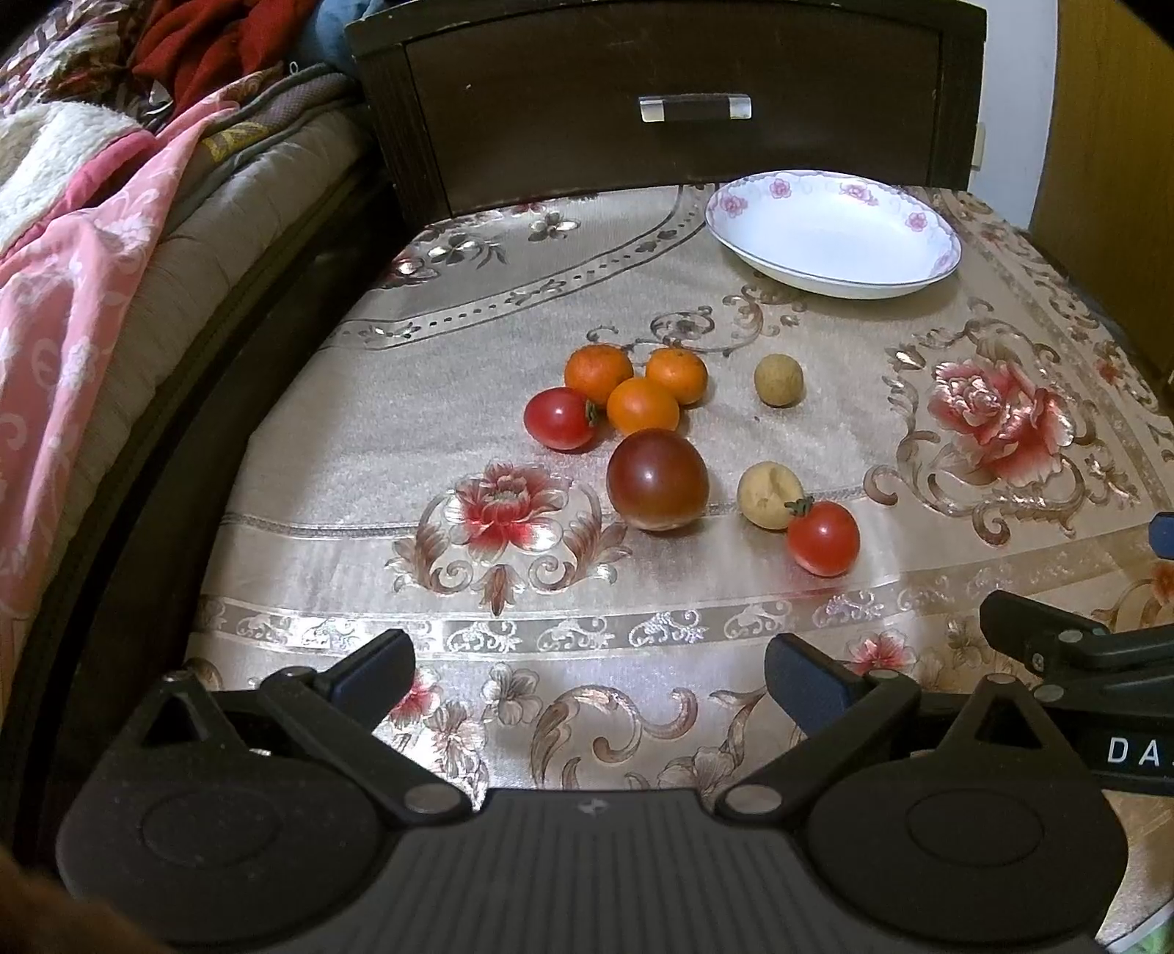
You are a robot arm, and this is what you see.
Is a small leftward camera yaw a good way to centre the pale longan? no
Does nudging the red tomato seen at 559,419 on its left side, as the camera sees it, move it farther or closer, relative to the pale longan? closer
